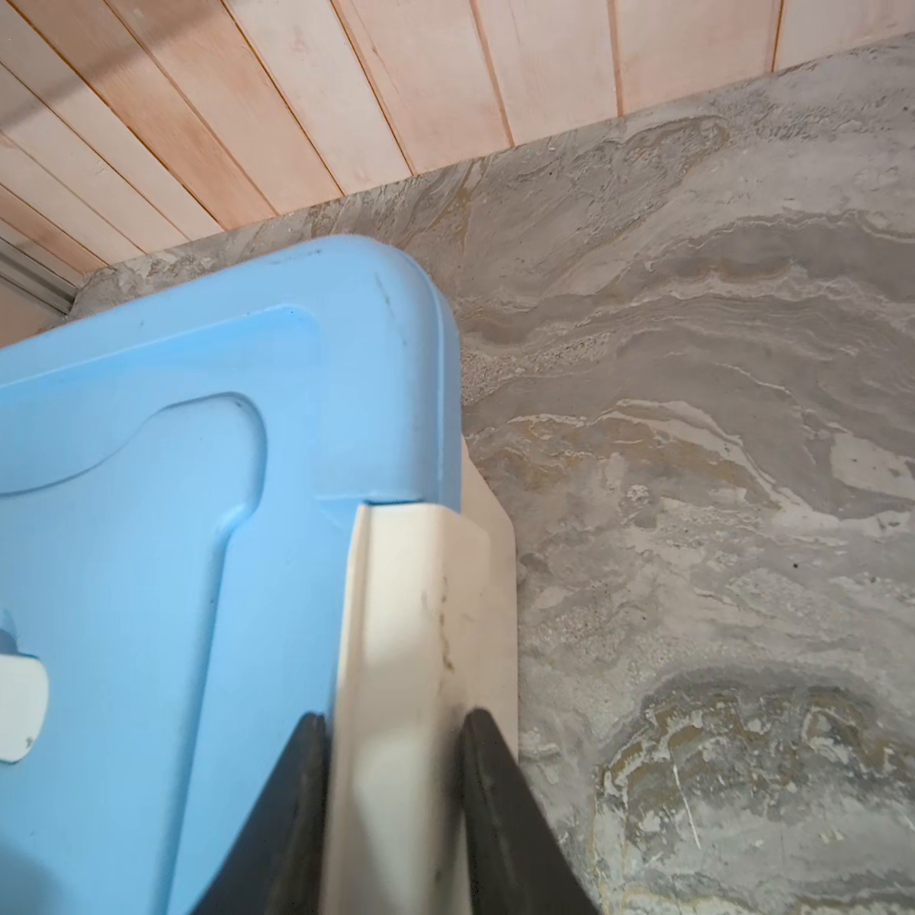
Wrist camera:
- What is the two-direction offset between the gripper axis and the latch seen at <409, 618>?
A) right 0 in, then down 1 in B) right 0 in, then up 1 in
- B)
- What's the z-distance of the latch seen at <409, 618> from the camera?
A) 1 in B) 3 in C) 2 in D) 6 in
- B)
